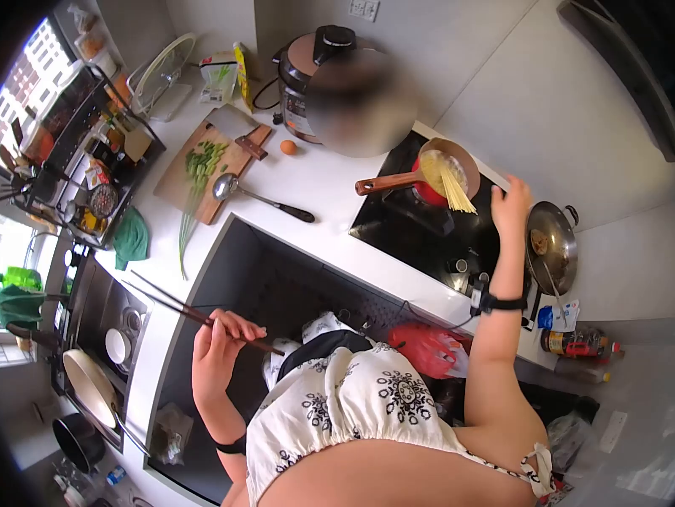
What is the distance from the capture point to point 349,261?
697mm

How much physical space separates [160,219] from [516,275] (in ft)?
2.936

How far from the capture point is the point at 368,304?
148.7cm

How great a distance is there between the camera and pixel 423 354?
1.176 meters

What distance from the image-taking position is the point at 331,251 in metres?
0.698

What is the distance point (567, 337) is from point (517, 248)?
635mm

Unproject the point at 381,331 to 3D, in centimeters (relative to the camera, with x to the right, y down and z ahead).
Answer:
(25.6, 46.8, 148.2)

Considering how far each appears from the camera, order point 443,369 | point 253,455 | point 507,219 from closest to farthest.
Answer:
point 253,455 < point 507,219 < point 443,369

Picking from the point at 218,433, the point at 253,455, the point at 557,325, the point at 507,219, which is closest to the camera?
the point at 253,455

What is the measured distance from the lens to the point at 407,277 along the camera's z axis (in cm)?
70.2

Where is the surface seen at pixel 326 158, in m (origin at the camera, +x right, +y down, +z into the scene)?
(-0.036, -0.278, 0.725)

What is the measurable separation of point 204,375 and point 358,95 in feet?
2.268

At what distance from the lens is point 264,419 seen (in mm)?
258

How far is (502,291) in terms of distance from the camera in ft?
1.184

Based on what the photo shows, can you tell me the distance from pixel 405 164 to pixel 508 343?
23.36 inches

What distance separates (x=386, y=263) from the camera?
704mm

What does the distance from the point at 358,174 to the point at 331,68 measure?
326 millimetres

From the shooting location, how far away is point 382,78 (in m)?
0.555

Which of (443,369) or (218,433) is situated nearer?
(218,433)

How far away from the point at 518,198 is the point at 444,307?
416 millimetres

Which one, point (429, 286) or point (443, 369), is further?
point (443, 369)

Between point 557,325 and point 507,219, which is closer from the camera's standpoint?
point 507,219

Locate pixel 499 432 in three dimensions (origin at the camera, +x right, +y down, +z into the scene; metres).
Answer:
(0.148, 0.167, 0.162)
